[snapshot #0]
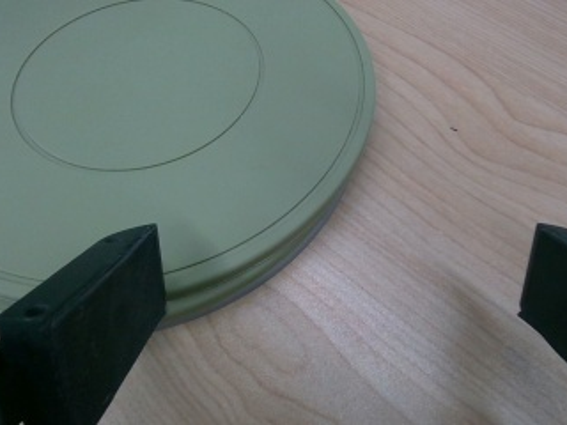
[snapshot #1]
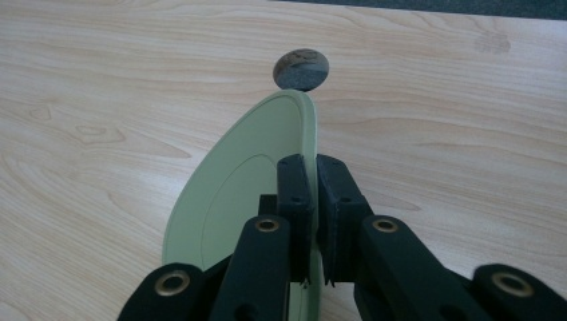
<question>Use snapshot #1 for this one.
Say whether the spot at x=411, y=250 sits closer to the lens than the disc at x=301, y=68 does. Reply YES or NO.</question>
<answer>YES</answer>
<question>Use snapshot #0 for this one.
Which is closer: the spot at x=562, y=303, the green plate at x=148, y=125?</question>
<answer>spot at x=562, y=303</answer>
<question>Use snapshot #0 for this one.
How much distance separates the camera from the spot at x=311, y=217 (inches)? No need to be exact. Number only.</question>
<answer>4</answer>
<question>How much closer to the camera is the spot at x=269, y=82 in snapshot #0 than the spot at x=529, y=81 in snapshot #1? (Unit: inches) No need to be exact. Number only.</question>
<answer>3</answer>
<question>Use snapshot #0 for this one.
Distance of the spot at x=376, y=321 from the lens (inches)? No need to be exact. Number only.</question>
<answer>4</answer>
